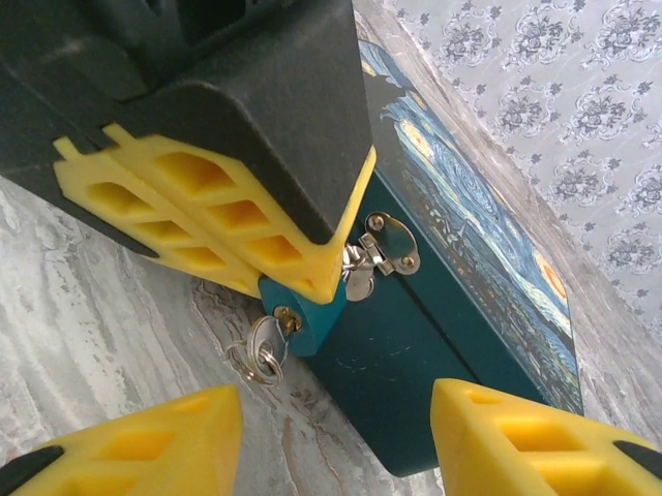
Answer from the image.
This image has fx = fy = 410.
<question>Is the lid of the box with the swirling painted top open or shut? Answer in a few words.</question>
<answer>It is shut.</answer>
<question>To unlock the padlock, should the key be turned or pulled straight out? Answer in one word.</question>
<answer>Turned</answer>
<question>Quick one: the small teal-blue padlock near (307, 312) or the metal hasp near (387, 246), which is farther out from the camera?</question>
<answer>the metal hasp</answer>
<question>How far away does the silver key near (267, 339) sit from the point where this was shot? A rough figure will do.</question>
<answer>10 cm</answer>
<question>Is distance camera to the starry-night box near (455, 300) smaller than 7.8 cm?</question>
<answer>nope</answer>
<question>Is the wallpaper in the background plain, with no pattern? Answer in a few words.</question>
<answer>No, it's patterned.</answer>
